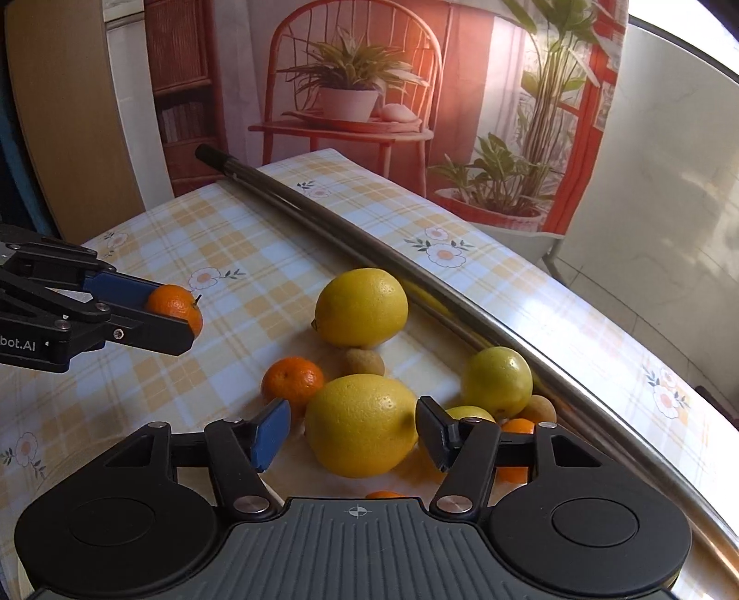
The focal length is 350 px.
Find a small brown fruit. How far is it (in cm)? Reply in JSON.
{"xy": [363, 363], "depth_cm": 21.4}
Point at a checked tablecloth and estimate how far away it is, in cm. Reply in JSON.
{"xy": [230, 249], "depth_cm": 32.6}
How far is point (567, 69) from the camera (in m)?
0.56
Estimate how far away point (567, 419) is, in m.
0.20
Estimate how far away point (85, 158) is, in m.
0.74
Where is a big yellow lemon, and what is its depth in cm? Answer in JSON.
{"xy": [360, 424], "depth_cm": 15.4}
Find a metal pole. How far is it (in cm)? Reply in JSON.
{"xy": [367, 239], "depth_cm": 29.7}
